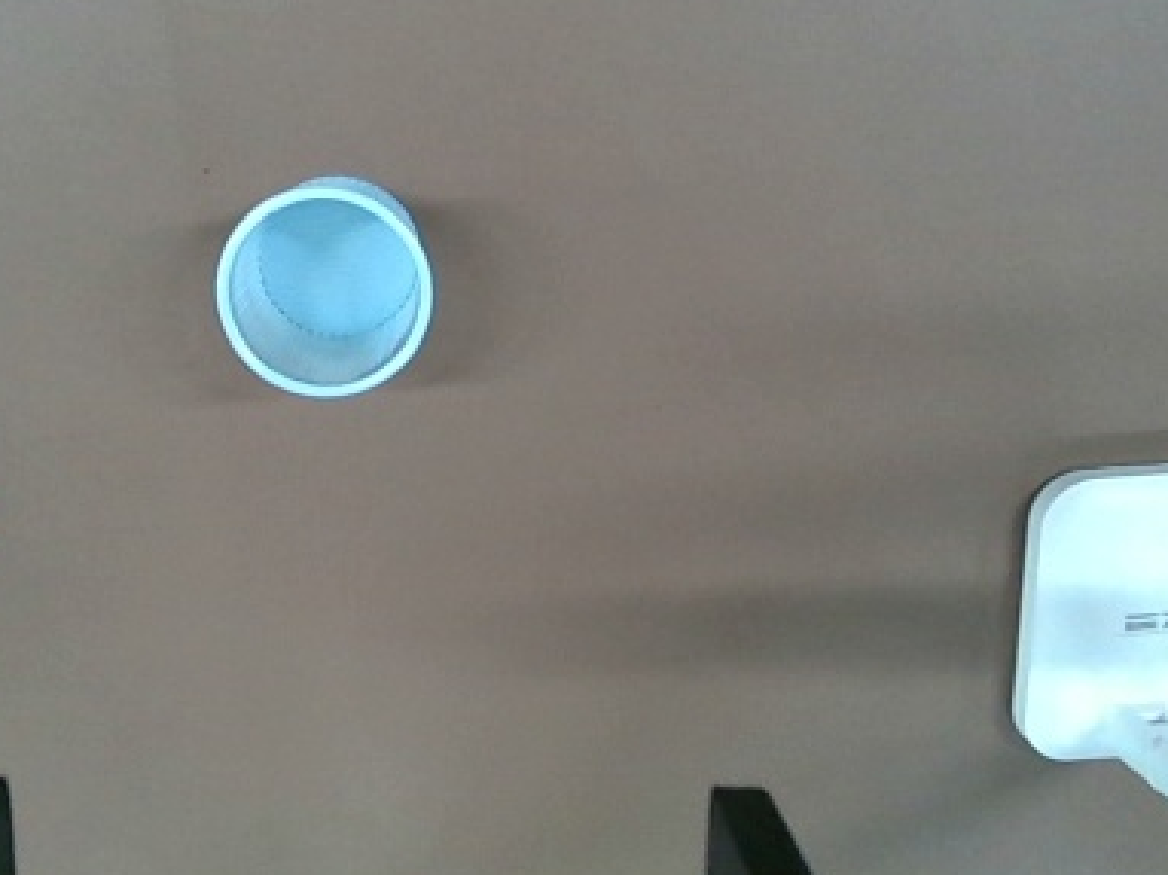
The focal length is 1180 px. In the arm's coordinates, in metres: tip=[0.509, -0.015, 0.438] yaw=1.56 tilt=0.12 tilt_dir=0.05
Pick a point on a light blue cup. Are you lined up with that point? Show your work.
Light blue cup: at (324, 285)
Going straight down, the gripper lands at: (411, 334)
Offset right in the image ~ -0.044 m
Offset up in the image ~ 0.009 m
Image right, in the arm's axes = (cos(yaw), sin(yaw)) = (cos(1.56), sin(1.56)) = (0.011, 1.000)
Image up, in the arm's axes = (-sin(yaw), cos(yaw)) = (-1.000, 0.011)
Move = offset right * image right + offset up * image up = -0.044 * (0.011, 1.000) + 0.009 * (-1.000, 0.011) = (-0.009, -0.044) m
New position = tip + move = (0.509, -0.015) + (-0.009, -0.044) = (0.500, -0.059) m
Length of the move = sqrt((-0.009)**2 + (-0.044)**2) = 0.045 m
Lined up (within 0.02 m)? 0.045 >= 0.02, so no
